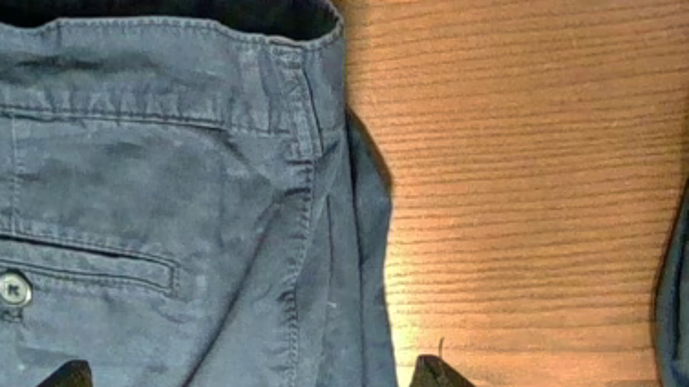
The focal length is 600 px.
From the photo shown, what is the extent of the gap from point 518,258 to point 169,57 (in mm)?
177

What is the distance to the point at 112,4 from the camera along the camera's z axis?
22.1 centimetres

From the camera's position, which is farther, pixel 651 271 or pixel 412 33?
pixel 651 271

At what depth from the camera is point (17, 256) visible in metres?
0.215

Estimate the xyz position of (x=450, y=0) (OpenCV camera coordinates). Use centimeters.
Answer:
(4.1, -7.7, 24.6)

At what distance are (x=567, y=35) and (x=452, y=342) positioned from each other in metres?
0.144

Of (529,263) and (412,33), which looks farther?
(529,263)

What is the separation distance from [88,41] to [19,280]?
0.099 metres

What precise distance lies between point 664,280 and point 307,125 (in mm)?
179

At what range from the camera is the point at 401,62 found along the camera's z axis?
0.825 feet

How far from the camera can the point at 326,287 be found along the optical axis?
234mm

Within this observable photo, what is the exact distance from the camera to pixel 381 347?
0.283 meters

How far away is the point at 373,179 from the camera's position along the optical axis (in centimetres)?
25.9

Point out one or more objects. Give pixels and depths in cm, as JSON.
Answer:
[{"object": "shorts", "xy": [37, 230], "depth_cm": 21.5}]

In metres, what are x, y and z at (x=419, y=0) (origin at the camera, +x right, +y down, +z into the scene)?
(0.029, -0.077, 0.245)

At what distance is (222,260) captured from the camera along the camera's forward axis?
0.224 m

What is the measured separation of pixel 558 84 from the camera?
261mm

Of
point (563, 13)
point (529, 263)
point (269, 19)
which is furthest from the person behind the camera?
point (529, 263)
